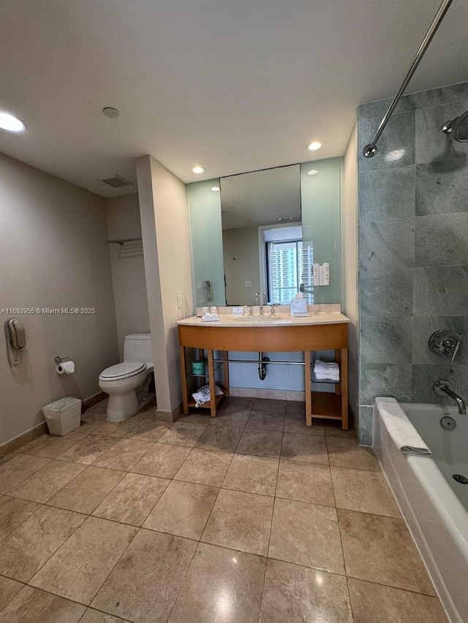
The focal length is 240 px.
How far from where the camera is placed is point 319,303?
2334mm

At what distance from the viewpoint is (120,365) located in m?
2.45

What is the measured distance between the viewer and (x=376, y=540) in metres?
1.10

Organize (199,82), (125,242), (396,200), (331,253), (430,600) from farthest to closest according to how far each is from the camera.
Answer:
(125,242)
(331,253)
(396,200)
(199,82)
(430,600)

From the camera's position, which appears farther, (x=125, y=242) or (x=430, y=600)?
(x=125, y=242)

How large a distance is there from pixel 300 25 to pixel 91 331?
2.82 metres

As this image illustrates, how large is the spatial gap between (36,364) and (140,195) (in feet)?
5.59

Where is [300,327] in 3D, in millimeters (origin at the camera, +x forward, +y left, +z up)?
(1875, -517, -126)

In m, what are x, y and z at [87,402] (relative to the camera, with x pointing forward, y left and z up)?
(2.55, 1.56, -0.96)

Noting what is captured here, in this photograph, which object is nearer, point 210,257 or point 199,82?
point 199,82

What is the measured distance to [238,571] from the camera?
100 centimetres

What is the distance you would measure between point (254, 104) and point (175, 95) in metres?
0.46

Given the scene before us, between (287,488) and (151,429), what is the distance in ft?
4.05

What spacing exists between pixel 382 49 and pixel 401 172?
2.05ft

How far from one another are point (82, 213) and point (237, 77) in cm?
205

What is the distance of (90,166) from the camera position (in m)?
2.10

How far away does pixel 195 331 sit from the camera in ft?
7.03

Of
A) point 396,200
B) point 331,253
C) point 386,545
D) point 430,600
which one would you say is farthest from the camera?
point 331,253

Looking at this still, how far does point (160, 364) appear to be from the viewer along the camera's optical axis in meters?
2.16

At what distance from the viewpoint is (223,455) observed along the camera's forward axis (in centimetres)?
173

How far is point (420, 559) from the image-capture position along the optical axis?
1013 mm

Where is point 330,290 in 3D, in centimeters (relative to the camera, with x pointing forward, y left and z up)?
(230, -92, 20)

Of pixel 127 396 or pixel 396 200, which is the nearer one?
pixel 396 200
